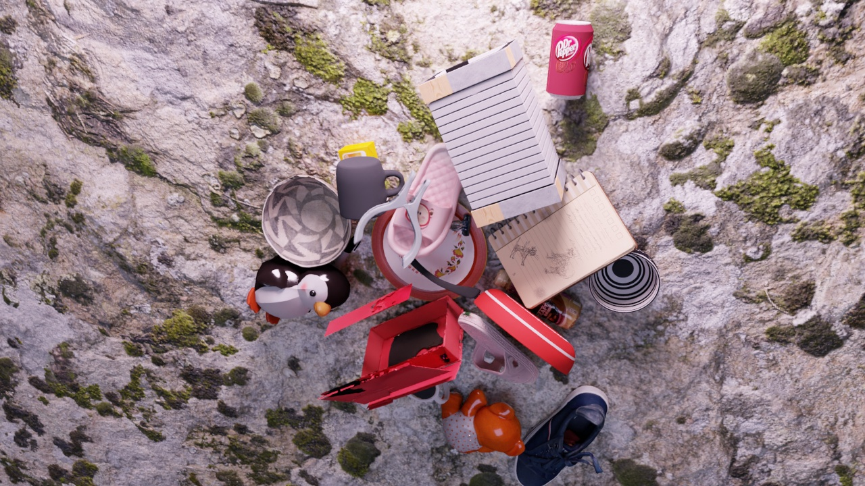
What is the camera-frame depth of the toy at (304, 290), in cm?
124.7
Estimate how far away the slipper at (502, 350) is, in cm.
117.7
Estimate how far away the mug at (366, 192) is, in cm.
110.3
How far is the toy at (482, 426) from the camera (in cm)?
130.4
